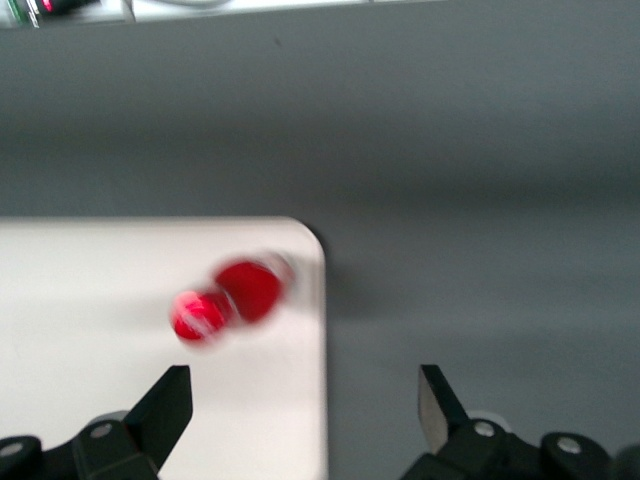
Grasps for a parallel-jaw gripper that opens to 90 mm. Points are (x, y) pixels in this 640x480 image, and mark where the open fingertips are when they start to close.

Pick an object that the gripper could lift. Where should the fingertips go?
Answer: [[223, 261], [227, 353]]

